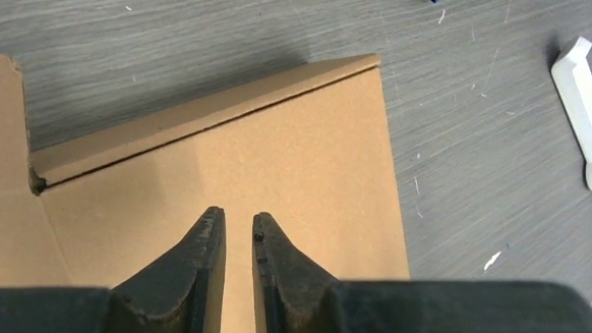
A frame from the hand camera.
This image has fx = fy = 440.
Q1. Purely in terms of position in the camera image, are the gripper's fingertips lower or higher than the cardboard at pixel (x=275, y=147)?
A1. Lower

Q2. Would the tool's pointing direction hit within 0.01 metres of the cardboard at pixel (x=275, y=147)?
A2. No

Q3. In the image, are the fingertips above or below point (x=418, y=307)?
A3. Above

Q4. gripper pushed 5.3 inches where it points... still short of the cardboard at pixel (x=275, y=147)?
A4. No

